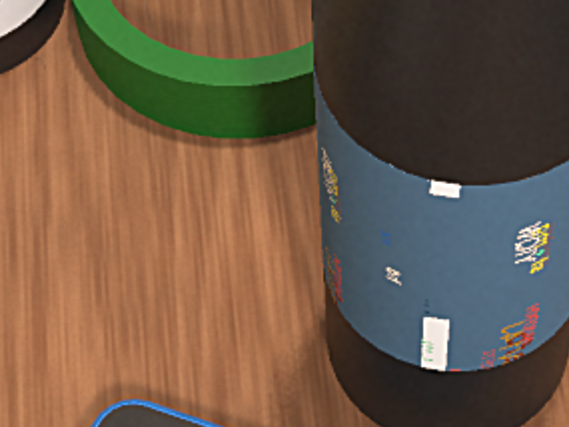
Prompt: Give the depth of pixel (550, 290) relative to the camera.
Response: around 0.356 meters

Prompt: Which has the lower depth value, pixel (124, 394) or pixel (342, 236)?
Response: pixel (342, 236)

Prompt: Who is nearer to the camera, pixel (38, 372) or pixel (500, 60)?
Response: pixel (500, 60)

